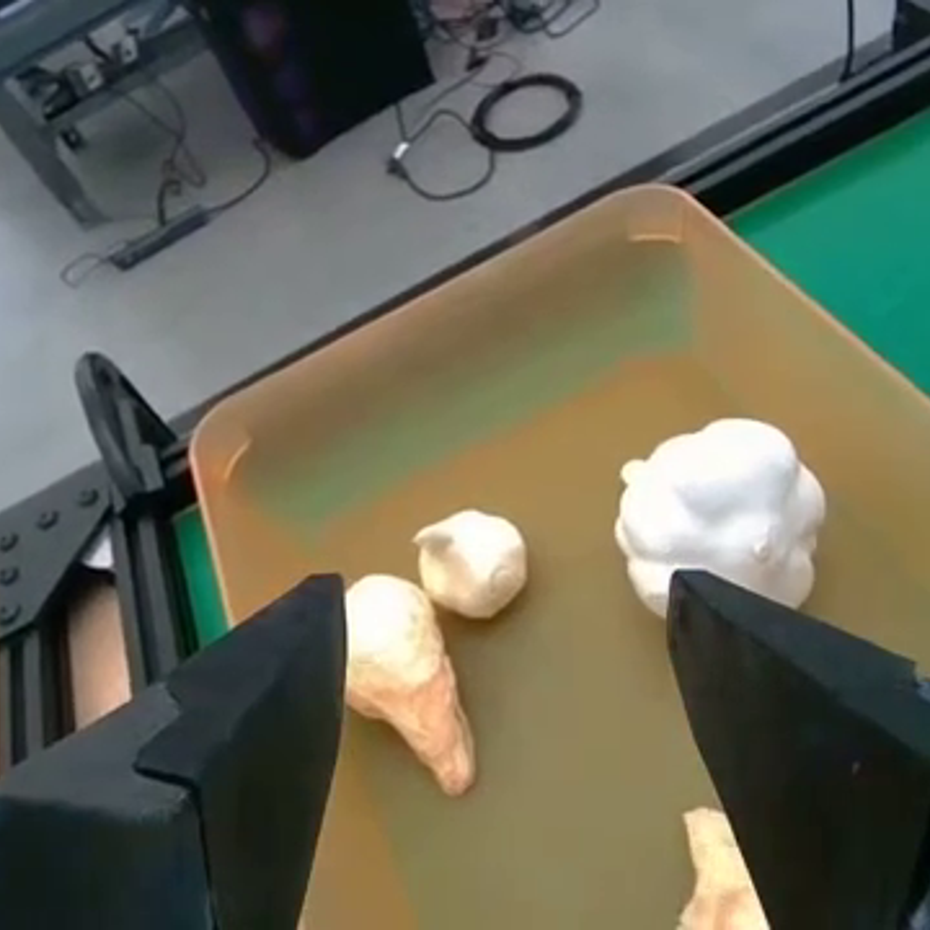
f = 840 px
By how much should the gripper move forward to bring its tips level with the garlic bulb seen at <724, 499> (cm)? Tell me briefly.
Approx. 10.8cm.
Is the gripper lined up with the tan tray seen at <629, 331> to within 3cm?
No
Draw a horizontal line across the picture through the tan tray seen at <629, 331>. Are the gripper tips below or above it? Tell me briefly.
The gripper tips appear below the tan tray seen at <629, 331> in the picture.
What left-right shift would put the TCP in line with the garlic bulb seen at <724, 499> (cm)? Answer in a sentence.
My estimate is 6.8cm right.
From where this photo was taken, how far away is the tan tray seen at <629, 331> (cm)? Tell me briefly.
About 31.3cm.
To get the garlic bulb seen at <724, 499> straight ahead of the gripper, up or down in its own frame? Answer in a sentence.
It's down in the gripper's frame.
